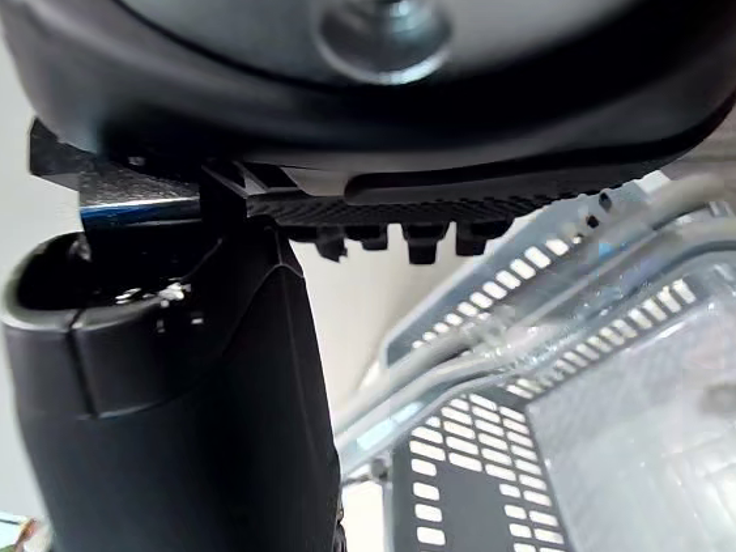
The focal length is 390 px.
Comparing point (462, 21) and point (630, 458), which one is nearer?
point (462, 21)

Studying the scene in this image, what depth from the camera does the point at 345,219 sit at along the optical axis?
0.079m

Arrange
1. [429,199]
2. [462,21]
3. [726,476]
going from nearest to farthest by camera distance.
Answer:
1. [462,21]
2. [429,199]
3. [726,476]

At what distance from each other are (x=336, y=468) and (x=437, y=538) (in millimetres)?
247

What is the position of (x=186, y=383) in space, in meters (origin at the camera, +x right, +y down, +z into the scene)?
(-0.022, 0.013, 0.048)

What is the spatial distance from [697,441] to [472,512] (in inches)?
6.49

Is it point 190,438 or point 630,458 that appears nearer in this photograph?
point 190,438

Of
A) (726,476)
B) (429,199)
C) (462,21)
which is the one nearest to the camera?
(462,21)

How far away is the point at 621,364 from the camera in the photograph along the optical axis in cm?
33.4

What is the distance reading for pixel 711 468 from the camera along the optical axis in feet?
0.871

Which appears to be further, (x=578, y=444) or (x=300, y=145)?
(x=578, y=444)

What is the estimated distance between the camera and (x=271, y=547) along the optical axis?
2.45 inches

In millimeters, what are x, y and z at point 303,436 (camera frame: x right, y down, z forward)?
(-11, 28, 70)

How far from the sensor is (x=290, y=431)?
0.067 meters

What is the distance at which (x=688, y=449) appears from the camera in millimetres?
280

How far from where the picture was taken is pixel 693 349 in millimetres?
296

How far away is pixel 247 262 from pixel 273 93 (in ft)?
0.082

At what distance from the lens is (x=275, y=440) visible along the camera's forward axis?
0.205 ft

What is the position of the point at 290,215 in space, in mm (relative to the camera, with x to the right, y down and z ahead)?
(-15, -12, 76)

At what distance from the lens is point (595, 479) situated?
0.321m

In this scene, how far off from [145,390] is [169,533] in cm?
2.1

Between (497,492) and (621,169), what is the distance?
0.343m
